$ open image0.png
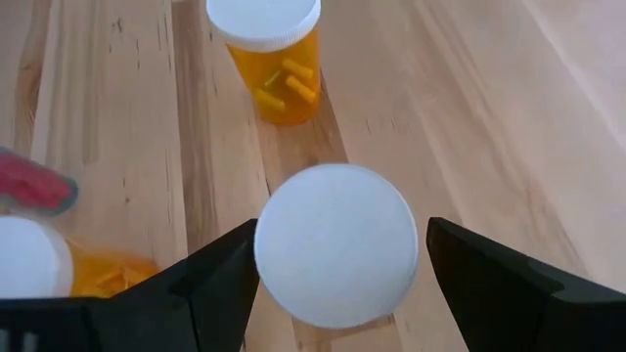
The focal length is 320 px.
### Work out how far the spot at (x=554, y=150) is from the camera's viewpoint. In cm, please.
About 16.1 cm.

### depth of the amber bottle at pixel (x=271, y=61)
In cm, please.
Looks like 12.8 cm.

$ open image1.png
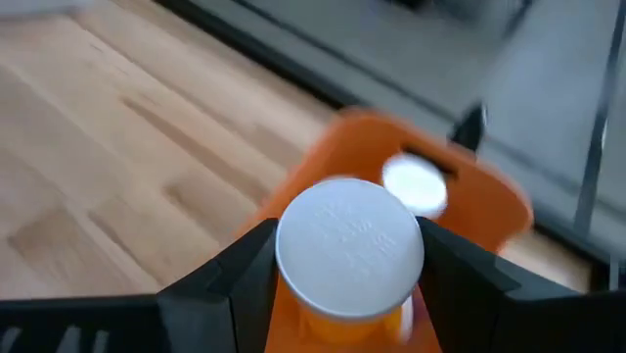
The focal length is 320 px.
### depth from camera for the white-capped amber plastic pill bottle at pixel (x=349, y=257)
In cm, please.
Close to 9.1 cm.

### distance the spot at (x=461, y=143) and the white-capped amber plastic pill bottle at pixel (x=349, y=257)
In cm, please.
Straight line: 26.8 cm.

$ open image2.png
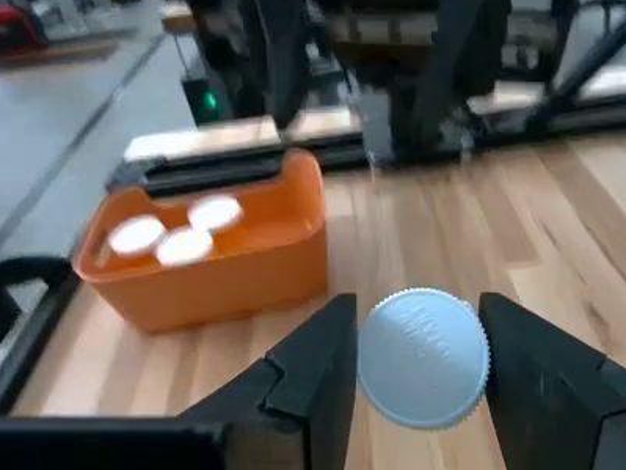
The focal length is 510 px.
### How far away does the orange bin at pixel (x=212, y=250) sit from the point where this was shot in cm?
Maybe 43.7 cm.

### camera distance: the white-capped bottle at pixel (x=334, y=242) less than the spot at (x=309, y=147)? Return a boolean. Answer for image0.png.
True

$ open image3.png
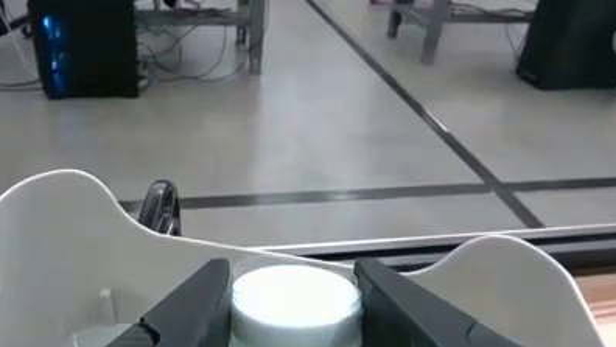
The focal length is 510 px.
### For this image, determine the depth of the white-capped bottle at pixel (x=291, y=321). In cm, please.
Estimated at 9.1 cm.

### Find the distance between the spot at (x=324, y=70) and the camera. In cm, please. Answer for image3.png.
Somewhere near 309.7 cm.

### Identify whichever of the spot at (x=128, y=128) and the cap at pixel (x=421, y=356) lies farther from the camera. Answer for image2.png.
The farther one is the spot at (x=128, y=128).

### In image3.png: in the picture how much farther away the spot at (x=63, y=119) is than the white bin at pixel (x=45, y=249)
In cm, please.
Just about 208.5 cm.

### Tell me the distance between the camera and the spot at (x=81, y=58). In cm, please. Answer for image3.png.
About 236.6 cm.

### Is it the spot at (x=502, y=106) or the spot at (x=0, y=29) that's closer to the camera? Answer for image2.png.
Pretty sure it's the spot at (x=502, y=106).

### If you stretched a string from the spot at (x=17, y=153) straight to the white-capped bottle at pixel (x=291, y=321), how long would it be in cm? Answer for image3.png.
Roughly 224.9 cm in a straight line.

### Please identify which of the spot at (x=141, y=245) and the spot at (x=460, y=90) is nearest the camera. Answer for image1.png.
The spot at (x=141, y=245).

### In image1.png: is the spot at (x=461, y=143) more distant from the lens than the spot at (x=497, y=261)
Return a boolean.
True

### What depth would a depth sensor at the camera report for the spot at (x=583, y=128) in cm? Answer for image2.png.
56.2 cm from the camera.

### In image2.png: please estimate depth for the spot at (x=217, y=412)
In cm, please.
That's 6.1 cm.

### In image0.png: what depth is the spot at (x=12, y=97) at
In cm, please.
It's 19.8 cm away.

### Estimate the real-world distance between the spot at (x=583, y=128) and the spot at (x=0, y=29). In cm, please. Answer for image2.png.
Looks like 491.8 cm.

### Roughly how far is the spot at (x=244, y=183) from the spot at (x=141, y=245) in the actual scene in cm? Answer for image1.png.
Roughly 9.2 cm.

